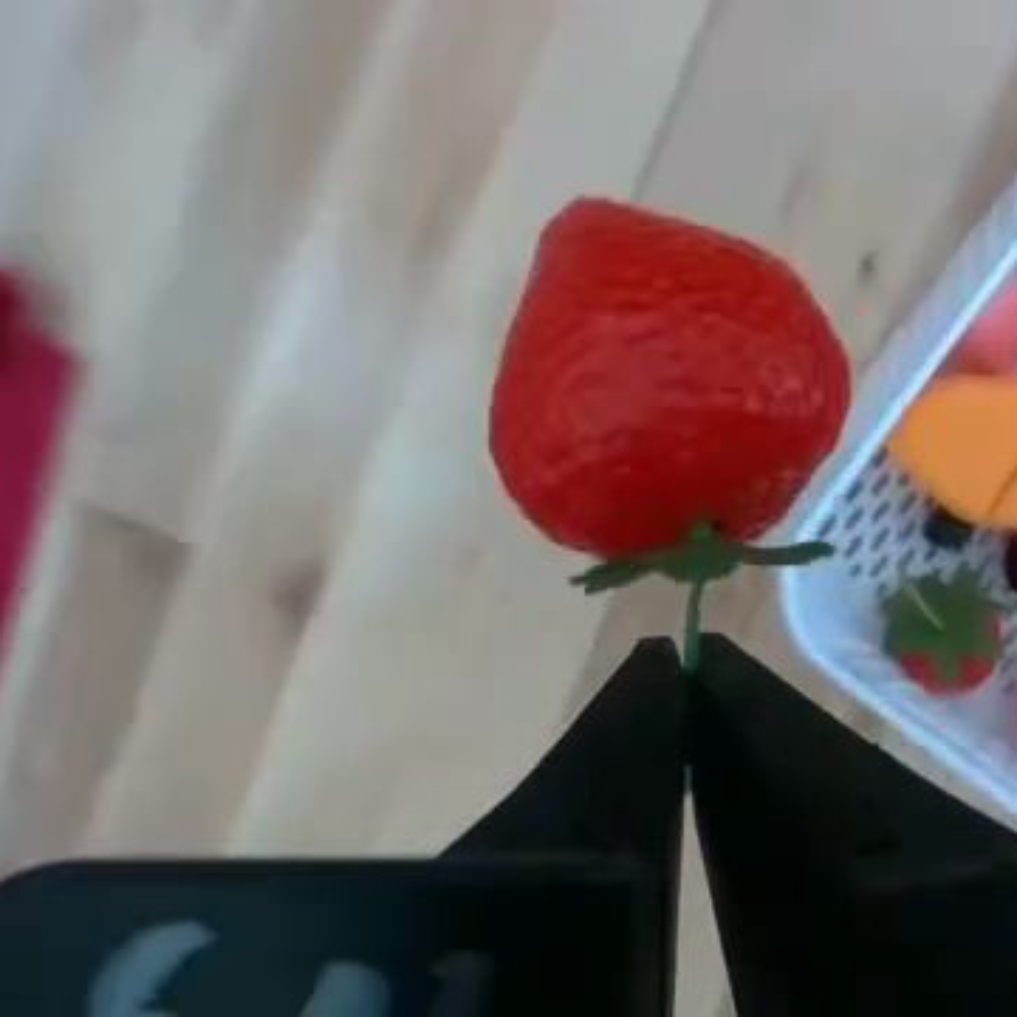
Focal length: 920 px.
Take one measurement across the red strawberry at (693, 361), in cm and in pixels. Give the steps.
Real size ≈ 3.8 cm
Opposite edges: (628, 582), (731, 238)
Size in pixels = √((731 − 628)² + (582 − 238)²) = 359 px
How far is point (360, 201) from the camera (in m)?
0.28
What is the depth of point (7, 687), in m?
0.30
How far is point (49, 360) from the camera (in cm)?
28.0
